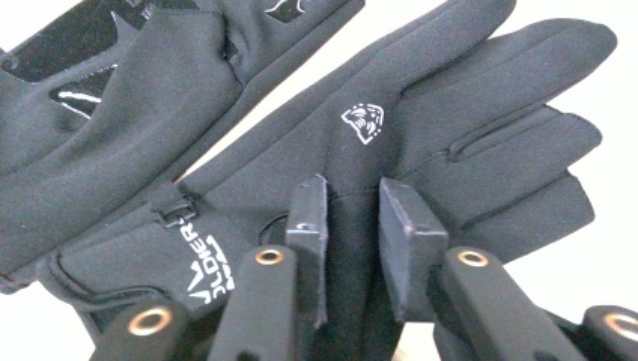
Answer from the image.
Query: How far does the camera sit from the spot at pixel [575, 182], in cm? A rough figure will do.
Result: 10 centimeters
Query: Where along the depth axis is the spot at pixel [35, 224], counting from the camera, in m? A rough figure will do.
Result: 0.11 meters
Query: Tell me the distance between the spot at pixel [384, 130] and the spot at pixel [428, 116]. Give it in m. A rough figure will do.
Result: 0.02 meters
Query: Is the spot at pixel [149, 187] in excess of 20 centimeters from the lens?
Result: No
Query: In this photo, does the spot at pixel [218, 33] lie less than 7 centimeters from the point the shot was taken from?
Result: No
